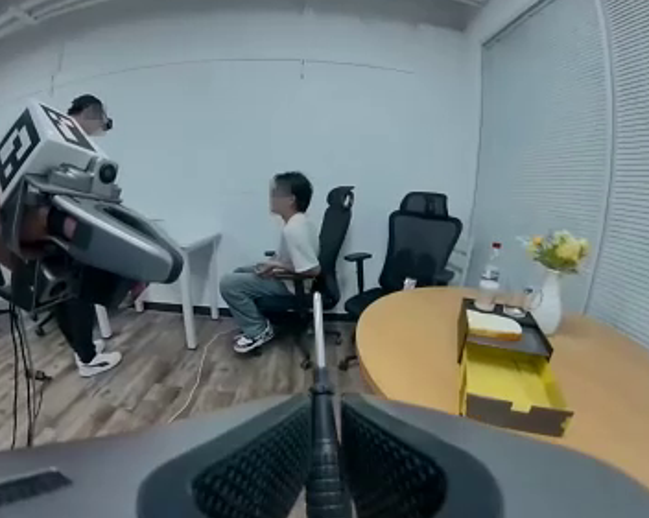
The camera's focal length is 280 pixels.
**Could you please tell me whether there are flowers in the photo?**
Yes, there are flowers in a white vase.

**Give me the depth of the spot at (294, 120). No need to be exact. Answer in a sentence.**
The spot at (294, 120) sits about 2.0m away.

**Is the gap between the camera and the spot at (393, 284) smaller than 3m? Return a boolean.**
true

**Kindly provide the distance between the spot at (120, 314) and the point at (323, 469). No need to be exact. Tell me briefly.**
2.8m or so.

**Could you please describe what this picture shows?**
A gripper holds a slim tool upright in an office-like room, with one person seated, another standing, and a wooden table holding several items on the right.

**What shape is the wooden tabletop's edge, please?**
Curved and rounded

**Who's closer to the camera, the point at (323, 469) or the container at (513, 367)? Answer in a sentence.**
The point at (323, 469) is nearer the lens.

